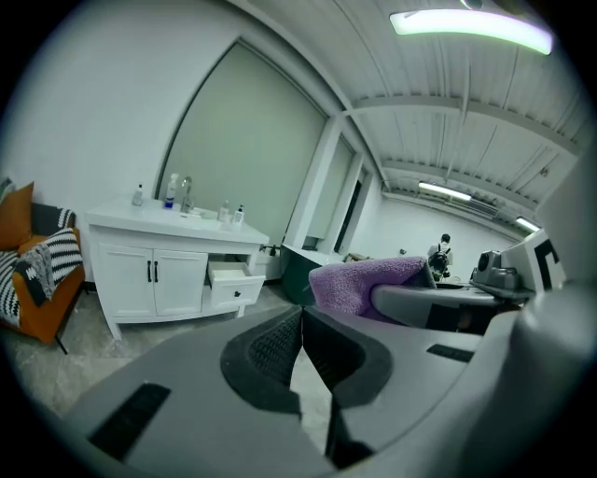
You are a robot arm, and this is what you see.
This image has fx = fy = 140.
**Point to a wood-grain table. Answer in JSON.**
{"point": null}

**If I'm looking through this camera, how far away is the surface at 319,176? Give it in feet. Answer in JSON.**
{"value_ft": 6}

**whats closer to the camera the surface at 326,125 or the drawer @ 232,279
Answer in JSON.**
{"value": "drawer @ 232,279"}

